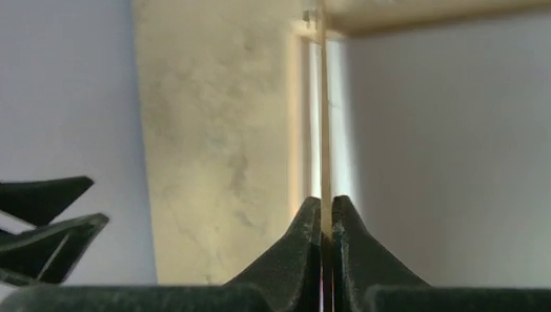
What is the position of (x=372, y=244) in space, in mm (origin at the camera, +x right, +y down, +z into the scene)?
(21, 19, 98)

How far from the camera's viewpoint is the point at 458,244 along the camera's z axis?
1.108 ft

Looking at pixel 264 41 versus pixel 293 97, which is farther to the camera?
pixel 264 41

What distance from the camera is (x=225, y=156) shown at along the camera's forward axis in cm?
60.1

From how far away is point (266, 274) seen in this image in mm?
83

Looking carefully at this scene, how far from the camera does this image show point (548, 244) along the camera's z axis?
0.930 ft

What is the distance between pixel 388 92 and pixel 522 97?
115 millimetres

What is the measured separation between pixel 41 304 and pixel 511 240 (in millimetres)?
329

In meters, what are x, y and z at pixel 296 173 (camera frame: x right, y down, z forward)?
(0.023, 0.019, 0.486)

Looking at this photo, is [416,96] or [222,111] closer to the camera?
[416,96]

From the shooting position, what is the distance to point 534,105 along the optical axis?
0.931 ft

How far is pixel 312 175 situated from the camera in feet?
1.513

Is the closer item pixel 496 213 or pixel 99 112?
pixel 496 213

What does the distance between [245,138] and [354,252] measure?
1.541ft

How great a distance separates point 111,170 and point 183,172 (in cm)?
18.6

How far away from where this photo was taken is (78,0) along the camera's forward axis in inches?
31.56

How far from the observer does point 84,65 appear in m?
0.801

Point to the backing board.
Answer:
(322, 56)
